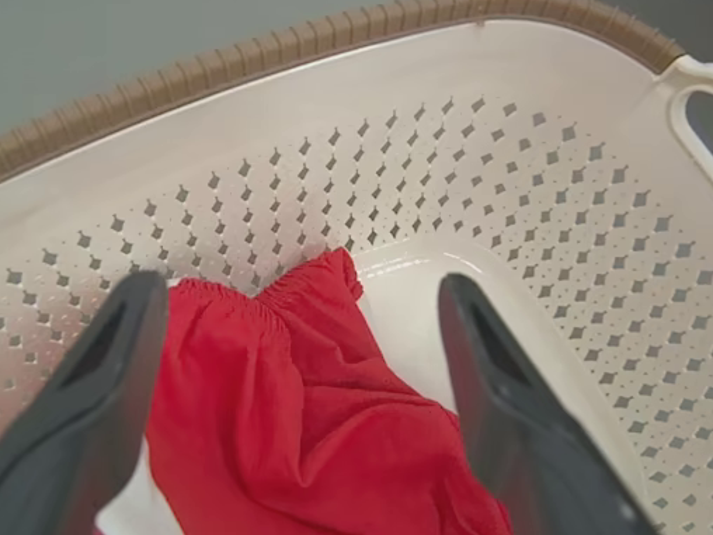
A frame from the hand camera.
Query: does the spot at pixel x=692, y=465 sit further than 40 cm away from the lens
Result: no
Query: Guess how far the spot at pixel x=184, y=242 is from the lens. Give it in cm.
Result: 25.4 cm
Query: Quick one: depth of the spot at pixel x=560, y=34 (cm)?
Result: 24.8 cm
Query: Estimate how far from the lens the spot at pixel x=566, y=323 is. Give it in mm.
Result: 325 mm
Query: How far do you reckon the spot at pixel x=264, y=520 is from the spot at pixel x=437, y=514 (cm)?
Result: 6.8 cm
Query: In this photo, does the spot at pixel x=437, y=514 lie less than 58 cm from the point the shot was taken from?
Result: yes
